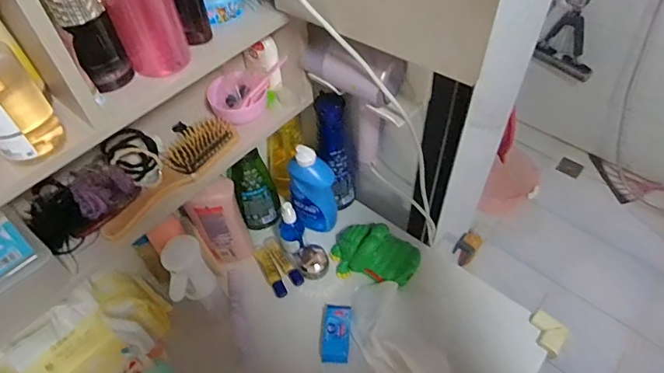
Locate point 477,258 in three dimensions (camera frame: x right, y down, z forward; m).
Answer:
(0.450, 0.223, 1.411)

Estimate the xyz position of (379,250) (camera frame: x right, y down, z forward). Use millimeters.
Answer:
(77, 103, 731)

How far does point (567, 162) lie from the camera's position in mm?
1920

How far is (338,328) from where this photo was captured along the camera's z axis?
0.693 meters

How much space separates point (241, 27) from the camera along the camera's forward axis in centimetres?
55.4

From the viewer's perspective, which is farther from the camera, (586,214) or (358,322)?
(586,214)

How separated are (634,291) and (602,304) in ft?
0.379

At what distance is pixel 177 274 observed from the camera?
60.8 cm

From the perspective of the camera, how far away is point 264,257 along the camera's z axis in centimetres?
78.5

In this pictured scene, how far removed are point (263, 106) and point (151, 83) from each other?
0.180 m

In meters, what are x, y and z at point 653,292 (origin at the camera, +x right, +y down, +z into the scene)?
(1.057, 0.349, 1.494)

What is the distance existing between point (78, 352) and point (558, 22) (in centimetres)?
176.3

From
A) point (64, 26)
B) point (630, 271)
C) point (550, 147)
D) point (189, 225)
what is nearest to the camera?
point (64, 26)

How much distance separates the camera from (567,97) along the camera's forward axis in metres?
1.789

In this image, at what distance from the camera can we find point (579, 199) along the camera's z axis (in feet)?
5.487

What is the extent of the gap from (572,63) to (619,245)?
68.7 cm

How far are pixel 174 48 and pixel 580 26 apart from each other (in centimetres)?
158.8

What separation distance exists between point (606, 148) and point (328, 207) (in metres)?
1.477

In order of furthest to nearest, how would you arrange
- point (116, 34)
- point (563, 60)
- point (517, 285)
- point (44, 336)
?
1. point (563, 60)
2. point (517, 285)
3. point (44, 336)
4. point (116, 34)

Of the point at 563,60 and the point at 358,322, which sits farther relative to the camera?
the point at 563,60

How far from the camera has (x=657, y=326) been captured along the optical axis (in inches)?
56.80

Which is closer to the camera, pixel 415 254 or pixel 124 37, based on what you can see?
pixel 124 37

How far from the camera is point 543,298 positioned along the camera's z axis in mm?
1342
